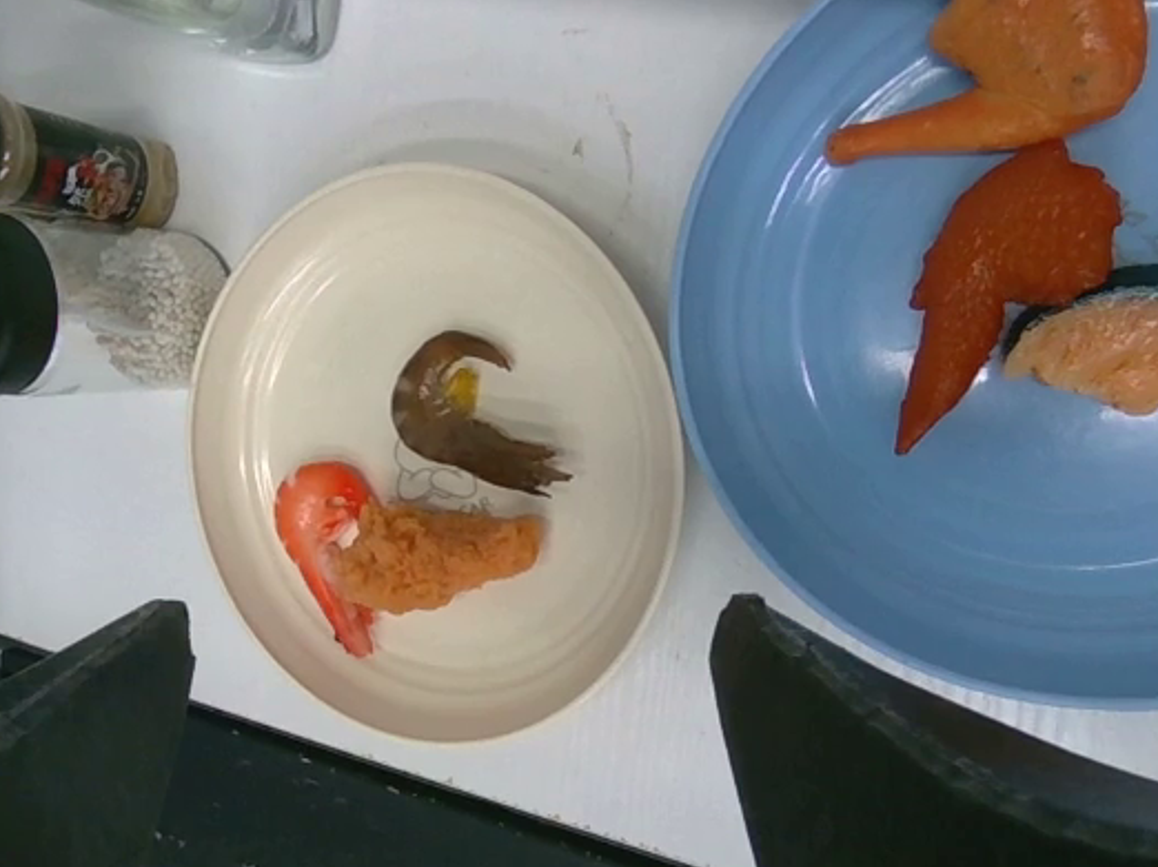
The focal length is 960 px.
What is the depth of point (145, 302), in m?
0.37
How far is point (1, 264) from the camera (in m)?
0.30
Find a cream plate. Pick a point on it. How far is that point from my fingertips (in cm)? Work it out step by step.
Where the fingertips would meet: pixel (452, 615), depth ≈ 14.9 cm
Cream plate: pixel (438, 249), depth ≈ 33.0 cm
Ahead = object depth − fingertip depth = 33.0 − 14.9 = 18.1 cm
Right of the fingertips ≈ -0.6 cm
Down from the fingertips ≈ -10.5 cm
Straight-line distance = √(ahead² + right² + down²) = √(18.1² + (-0.6)² + (-10.5)²) = 20.9 cm
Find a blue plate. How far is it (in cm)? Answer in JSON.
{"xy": [848, 471], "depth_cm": 27.4}
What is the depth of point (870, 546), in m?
0.27
